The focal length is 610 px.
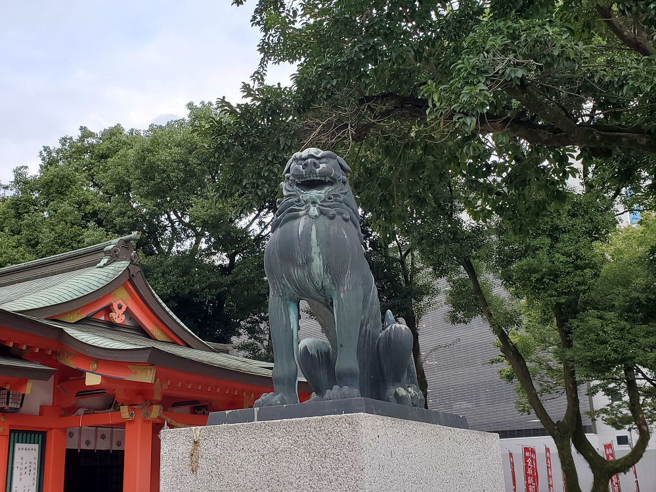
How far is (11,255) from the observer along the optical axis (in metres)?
14.9

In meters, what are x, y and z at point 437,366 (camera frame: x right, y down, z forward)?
(3.85, 4.24, 21.33)

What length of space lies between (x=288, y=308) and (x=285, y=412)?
19.3 inches

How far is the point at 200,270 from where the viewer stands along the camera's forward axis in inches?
560

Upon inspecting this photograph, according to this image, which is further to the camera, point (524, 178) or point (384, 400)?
point (524, 178)

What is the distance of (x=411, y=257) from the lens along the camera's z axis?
15634 mm

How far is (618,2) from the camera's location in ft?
18.7

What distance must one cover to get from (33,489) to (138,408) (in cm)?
151

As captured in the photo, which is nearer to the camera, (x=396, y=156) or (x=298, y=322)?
(x=298, y=322)

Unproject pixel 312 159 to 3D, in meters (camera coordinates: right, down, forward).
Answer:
(-0.08, -0.42, 2.96)

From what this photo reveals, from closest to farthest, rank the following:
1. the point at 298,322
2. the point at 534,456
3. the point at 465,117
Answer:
the point at 298,322, the point at 465,117, the point at 534,456

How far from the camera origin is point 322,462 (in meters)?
2.42

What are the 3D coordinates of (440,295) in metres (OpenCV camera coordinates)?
(4.18, 1.82, 22.49)

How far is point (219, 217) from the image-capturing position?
1438cm

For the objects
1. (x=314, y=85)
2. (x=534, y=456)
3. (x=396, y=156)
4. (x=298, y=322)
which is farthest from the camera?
(x=534, y=456)

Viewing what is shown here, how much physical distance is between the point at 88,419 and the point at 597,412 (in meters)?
11.4

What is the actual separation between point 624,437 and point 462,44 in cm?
1712

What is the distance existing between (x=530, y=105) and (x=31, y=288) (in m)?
8.26

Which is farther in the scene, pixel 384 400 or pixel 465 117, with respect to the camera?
pixel 465 117

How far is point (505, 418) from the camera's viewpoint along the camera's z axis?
19.6 m

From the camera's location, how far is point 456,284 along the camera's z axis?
13619mm

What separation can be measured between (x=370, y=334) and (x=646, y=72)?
14.3ft

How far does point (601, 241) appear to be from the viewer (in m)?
11.1
